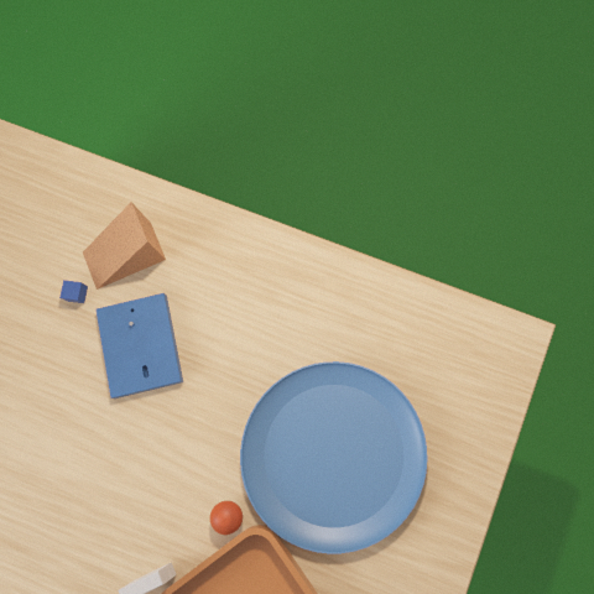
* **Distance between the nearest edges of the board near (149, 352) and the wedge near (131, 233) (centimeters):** 3.0
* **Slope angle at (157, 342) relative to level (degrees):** 0
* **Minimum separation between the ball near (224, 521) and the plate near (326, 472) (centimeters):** 1.4
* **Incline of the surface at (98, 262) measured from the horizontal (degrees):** 41
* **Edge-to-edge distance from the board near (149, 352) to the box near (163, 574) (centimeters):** 21.1
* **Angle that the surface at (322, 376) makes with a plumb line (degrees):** 66
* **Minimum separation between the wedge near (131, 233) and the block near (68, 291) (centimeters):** 0.9
